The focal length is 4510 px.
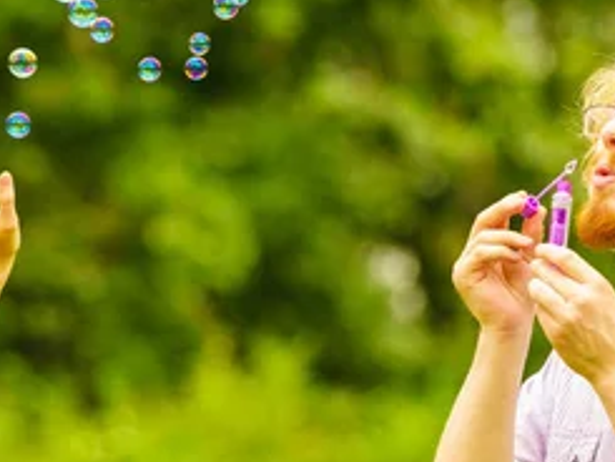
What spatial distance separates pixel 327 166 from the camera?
26355mm

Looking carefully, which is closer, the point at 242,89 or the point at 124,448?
the point at 124,448

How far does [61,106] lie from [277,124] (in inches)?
82.5

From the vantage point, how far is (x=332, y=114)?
26689mm

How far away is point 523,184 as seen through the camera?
30.0m

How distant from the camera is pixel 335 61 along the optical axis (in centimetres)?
2892

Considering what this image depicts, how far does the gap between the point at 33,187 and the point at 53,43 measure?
4.89 feet

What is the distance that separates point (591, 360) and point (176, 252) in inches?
715

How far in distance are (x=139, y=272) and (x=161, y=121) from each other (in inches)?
40.5

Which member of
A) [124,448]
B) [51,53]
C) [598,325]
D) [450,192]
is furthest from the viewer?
[450,192]

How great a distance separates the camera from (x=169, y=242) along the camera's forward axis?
931 inches

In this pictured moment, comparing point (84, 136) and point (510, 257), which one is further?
point (84, 136)

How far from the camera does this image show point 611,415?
5.99 m

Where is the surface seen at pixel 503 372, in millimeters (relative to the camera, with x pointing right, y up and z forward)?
(286, -207, 6588)

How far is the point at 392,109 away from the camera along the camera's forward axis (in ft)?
89.5

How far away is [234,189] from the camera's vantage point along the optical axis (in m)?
25.6

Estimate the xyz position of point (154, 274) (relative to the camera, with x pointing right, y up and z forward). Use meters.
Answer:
(-0.86, -0.25, 25.39)

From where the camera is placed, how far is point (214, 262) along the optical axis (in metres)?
24.1

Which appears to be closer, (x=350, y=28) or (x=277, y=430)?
(x=277, y=430)

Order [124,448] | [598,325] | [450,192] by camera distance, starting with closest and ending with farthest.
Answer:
[598,325] < [124,448] < [450,192]

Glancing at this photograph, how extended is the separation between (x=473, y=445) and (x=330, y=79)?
67.4 ft

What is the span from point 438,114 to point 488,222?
70.6 feet

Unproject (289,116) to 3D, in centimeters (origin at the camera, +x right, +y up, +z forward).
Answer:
(-10, 67, 2633)
